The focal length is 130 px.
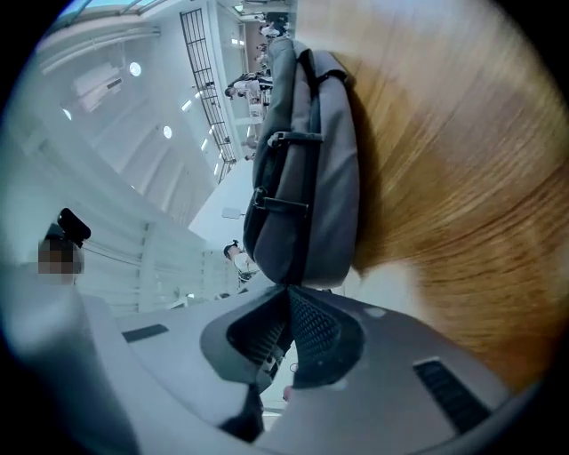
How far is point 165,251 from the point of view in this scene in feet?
6.122

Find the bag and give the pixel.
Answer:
(307, 179)

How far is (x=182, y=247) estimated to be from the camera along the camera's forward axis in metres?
2.359
